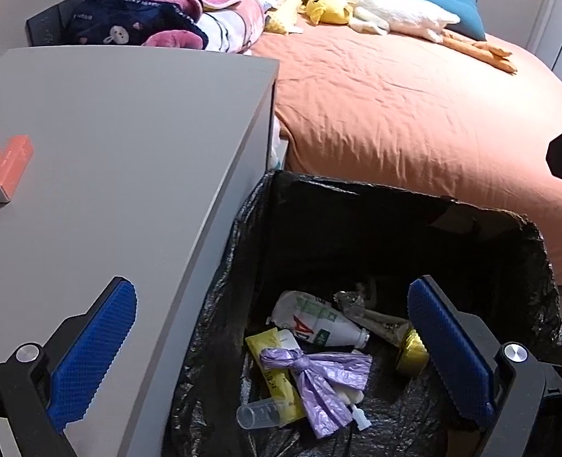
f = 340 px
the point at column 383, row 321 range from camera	480 mm
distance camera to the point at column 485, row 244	403 mm
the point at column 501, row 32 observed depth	2243 mm
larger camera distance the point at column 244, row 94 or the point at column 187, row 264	the point at column 244, row 94
